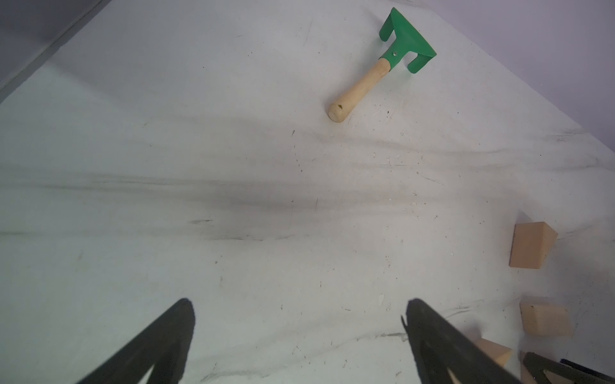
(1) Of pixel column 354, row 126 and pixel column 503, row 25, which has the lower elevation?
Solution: pixel column 354, row 126
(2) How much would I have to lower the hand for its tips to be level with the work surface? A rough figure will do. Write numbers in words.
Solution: ninety-seven millimetres
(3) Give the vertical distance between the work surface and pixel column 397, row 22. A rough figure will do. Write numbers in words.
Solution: thirty-nine millimetres
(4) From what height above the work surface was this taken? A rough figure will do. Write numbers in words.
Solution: one hundred ninety-eight millimetres
